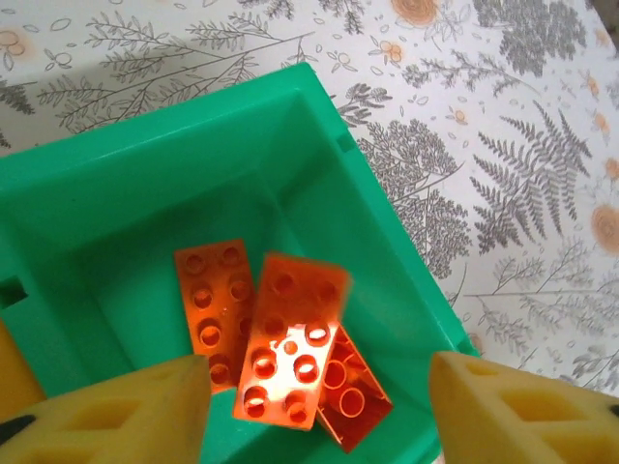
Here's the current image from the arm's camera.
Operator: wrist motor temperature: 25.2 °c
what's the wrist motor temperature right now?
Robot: it's 25.2 °c
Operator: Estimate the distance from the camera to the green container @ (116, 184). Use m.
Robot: About 0.130 meters.
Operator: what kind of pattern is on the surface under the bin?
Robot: it has a printed pattern of grey ferns, leafy sprigs and small orange accents on a pale background.
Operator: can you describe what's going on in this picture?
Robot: a green bin sits on a pale surface with a botanical print, and there are a few orange toy bricks inside it. two blurry yellow gripper fingers reach in from the bottom of the view, and one of the bricks is catching bright light.
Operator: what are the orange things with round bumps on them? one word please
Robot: bricks
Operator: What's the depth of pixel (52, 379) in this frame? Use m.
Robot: About 0.095 meters.
